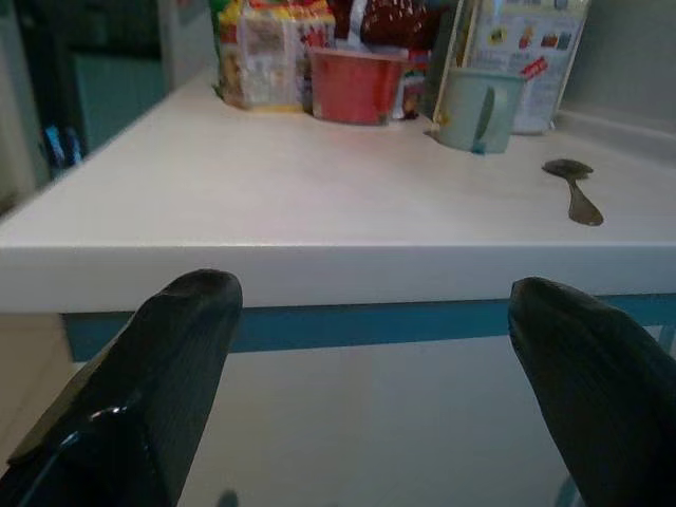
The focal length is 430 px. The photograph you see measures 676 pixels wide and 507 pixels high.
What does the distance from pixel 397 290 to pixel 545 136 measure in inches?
19.49

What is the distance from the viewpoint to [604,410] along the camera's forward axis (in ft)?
0.221

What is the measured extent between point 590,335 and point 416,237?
15.9cm

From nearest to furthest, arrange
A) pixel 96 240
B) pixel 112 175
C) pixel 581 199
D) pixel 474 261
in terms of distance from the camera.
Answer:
pixel 96 240 → pixel 474 261 → pixel 112 175 → pixel 581 199

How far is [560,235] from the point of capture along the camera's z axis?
0.255 metres

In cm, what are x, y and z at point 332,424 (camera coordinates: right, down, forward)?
(-0.6, 11.6, 29.5)

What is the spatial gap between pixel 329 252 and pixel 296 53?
0.451 metres

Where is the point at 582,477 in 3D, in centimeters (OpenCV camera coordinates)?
(4.2, 3.8, 7.4)

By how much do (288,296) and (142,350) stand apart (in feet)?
0.489

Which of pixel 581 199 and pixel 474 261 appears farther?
pixel 581 199

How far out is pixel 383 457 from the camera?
12.82 inches

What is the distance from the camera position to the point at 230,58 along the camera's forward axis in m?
0.555

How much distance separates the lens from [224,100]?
60.9cm

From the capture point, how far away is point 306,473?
316 millimetres

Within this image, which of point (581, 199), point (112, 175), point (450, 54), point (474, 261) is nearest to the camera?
point (474, 261)

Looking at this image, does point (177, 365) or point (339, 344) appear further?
point (339, 344)

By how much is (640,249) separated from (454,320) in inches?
4.69

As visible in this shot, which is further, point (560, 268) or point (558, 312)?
point (560, 268)

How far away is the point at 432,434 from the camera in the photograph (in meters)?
0.323

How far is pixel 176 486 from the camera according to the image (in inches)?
2.82

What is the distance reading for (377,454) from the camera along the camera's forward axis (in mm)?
322

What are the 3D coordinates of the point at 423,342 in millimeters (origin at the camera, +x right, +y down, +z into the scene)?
(52, 56, 273)

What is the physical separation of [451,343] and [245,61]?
447mm
